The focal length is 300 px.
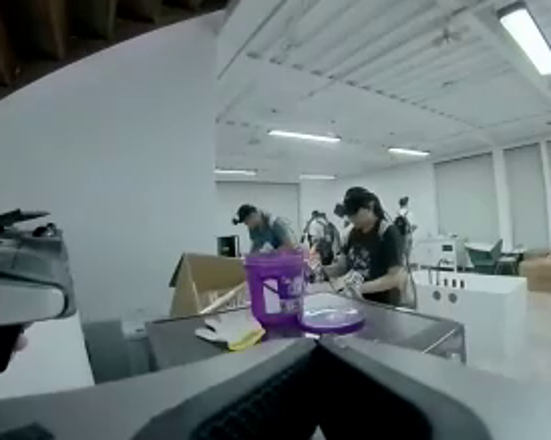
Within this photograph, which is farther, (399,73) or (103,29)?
(399,73)

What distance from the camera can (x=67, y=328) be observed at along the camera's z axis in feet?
1.448

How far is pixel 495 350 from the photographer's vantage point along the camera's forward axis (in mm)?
2448

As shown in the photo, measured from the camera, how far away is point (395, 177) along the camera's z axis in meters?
4.949

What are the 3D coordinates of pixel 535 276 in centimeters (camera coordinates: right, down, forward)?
(390.9, 95.4, 365.7)

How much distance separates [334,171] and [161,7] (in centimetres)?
396.0

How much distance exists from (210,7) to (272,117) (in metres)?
2.395

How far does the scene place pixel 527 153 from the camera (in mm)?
3694

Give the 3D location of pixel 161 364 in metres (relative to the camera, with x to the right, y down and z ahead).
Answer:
(-0.211, 0.266, 0.533)

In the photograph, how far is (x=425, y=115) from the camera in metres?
3.846

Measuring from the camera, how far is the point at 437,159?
4663 millimetres

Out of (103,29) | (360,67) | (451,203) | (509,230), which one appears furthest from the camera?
(451,203)

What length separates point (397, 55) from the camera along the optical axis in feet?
7.978

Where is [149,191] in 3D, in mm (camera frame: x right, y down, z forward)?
(-702, -149, 1660)

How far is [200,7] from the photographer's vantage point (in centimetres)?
163.2

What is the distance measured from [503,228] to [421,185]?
4.911 ft

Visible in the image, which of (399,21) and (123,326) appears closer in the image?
(123,326)

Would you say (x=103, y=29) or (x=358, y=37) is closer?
(x=103, y=29)

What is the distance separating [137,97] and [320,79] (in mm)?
2037

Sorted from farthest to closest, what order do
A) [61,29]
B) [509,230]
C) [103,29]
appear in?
[509,230]
[103,29]
[61,29]

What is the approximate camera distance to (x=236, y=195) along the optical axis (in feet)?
15.833

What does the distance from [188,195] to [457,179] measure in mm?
4351

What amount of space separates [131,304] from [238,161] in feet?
10.897
